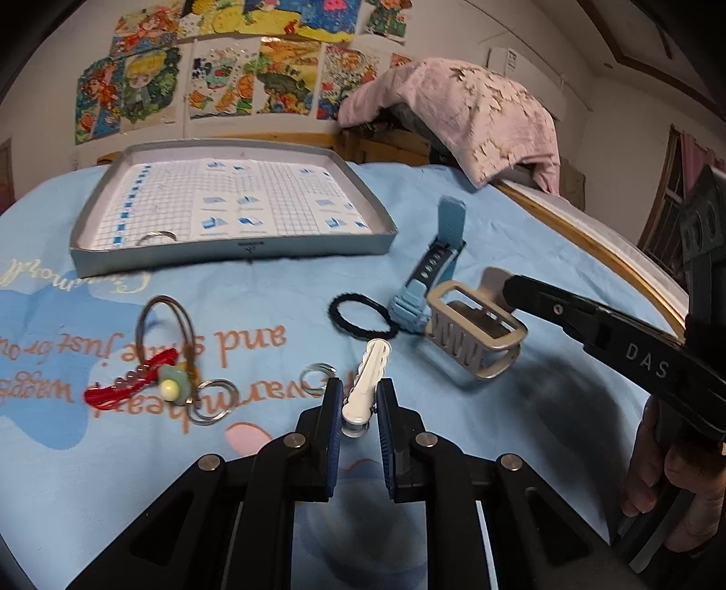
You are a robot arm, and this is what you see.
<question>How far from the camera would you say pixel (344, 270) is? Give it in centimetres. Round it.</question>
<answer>Depth: 27 centimetres.</answer>
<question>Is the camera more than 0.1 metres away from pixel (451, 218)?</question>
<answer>yes</answer>
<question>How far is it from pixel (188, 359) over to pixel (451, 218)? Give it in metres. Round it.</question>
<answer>Estimated: 0.19 metres.</answer>
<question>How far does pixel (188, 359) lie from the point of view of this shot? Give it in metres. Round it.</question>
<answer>Looks like 0.14 metres.</answer>
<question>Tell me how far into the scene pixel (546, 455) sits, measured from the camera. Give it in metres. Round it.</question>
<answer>It's 0.12 metres away.</answer>
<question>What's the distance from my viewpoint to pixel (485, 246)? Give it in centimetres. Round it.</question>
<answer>The camera is 31 centimetres from pixel (485, 246).</answer>
